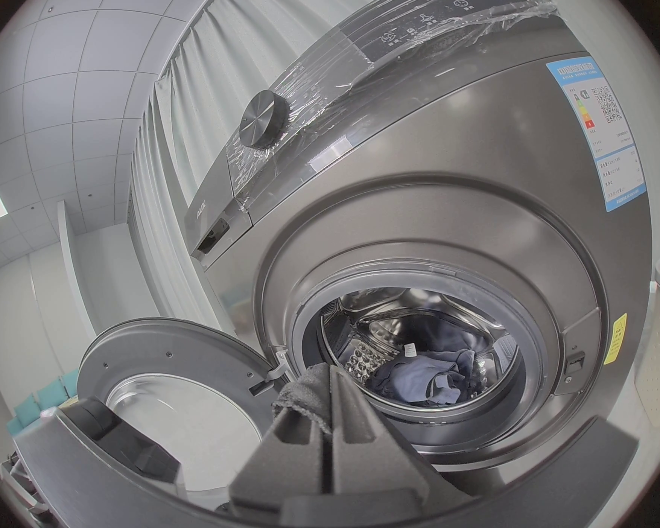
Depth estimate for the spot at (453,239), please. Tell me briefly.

Roughly 0.137 m from the viewpoint.

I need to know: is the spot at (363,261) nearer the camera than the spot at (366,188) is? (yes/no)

no

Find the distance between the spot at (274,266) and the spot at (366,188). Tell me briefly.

About 0.148 m apart.

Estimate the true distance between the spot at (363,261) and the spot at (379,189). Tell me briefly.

About 0.067 m apart.

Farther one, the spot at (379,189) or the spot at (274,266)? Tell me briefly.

Probably the spot at (274,266).

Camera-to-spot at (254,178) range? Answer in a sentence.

That's 0.189 m.

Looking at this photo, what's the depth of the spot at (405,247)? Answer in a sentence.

It's 0.159 m away.

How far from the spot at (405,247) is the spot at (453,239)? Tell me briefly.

Roughly 0.039 m.

